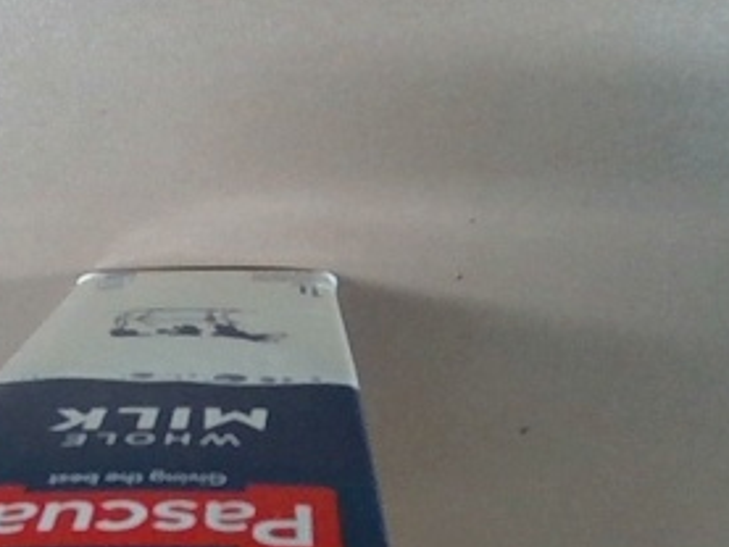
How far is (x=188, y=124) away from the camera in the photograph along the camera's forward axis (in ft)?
0.940

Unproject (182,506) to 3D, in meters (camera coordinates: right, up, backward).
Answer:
(-0.025, -0.032, -0.138)

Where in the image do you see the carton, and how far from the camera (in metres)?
[164, 493], 0.141 metres

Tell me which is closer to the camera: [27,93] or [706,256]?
[27,93]

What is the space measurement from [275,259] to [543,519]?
0.385 ft

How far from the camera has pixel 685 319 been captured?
312 millimetres

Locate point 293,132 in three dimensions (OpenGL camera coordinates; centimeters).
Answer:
(-2.1, 3.9, -29.0)

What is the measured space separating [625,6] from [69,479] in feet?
0.689

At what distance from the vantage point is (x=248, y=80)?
286mm

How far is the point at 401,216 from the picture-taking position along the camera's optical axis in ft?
0.976

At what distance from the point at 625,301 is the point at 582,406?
0.034m

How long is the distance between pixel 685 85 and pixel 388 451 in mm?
132

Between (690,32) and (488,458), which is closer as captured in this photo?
(690,32)

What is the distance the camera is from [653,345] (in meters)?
0.313

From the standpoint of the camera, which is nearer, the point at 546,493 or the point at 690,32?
the point at 690,32

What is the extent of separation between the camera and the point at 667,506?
32.4 cm

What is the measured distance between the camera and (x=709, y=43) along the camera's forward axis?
0.295 metres

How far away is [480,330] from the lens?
0.307 metres
